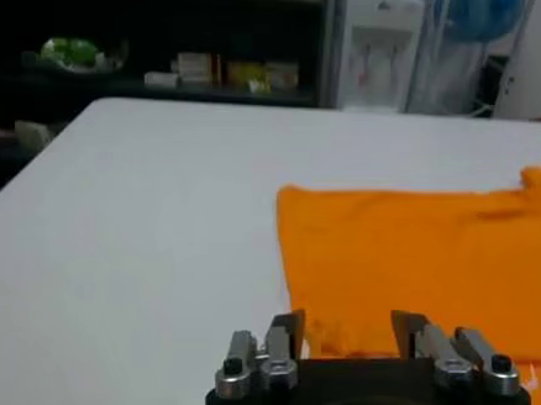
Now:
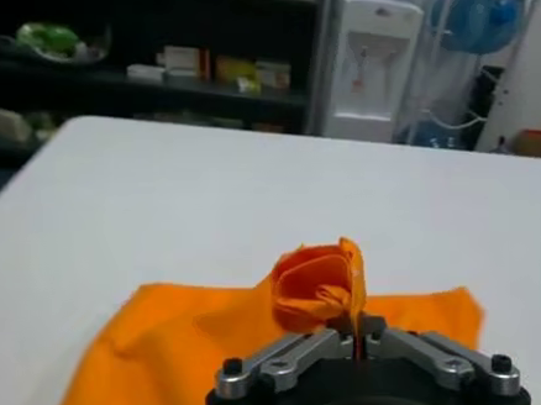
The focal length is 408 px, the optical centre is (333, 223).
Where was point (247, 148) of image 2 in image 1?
[257, 121]
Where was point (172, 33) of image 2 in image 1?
[185, 41]
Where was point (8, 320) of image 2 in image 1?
[48, 252]
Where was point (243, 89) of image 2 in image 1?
[254, 90]
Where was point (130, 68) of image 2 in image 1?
[146, 75]
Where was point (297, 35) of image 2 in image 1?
[303, 36]
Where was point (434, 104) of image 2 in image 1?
[441, 95]
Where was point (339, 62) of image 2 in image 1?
[344, 57]
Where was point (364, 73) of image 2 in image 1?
[370, 66]
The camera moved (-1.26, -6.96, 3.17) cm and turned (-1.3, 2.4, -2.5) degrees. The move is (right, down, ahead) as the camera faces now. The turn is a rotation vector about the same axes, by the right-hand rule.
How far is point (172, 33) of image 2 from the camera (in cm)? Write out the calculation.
Same point in image 1: (185, 41)
Lens distortion: small
Without the rotation = (185, 41) rotated by (1.3, -2.4, 2.5) degrees = (172, 20)
Parallax in y = 20 - 33 = -13 px
Pixels from centre = 20 - 223 = -203 px
Depth = (focal length × move down - pixels from centre × move ahead) / parallax = (408 × (-6.96) - (-203) × 3.17) / (-13) = (-2839.68 - (-643.51)) / (-13) = -2196.17 / (-13) = 168.9 cm
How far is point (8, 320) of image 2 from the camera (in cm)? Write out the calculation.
Same point in image 1: (48, 252)
Lens distortion: small
Without the rotation = (48, 252) rotated by (1.3, -2.4, 2.5) degrees = (21, 230)
Parallax in y = 230 - 320 = -90 px
Pixels from centre = 230 - 223 = 7 px
Depth = (focal length × move down - pixels from centre × move ahead) / parallax = (408 × (-6.96) - 7 × 3.17) / (-90) = (-2839.68 - 22.19) / (-90) = -2861.87 / (-90) = 31.8 cm
